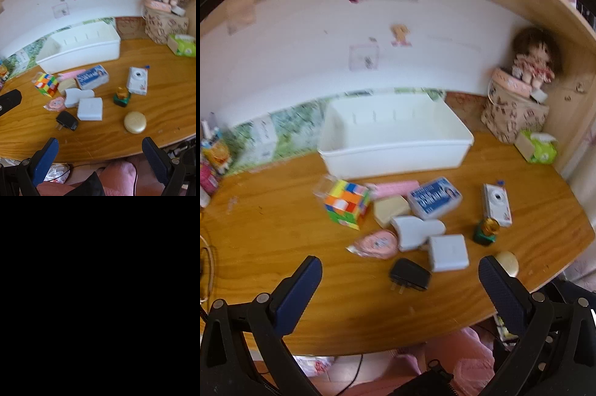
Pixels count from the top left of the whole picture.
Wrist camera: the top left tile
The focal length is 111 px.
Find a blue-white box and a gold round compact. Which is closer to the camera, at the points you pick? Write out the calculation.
Blue-white box: at (92, 77), depth ≈ 30.8 cm
Gold round compact: at (135, 122), depth ≈ 24.0 cm
Depths: 24.0 < 30.8
Answer: gold round compact
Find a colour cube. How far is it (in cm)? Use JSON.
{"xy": [46, 85], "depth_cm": 30.4}
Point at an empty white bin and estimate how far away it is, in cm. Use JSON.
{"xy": [81, 52], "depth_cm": 32.9}
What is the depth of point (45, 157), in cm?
8.2
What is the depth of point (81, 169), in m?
0.862
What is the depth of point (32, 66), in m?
0.479
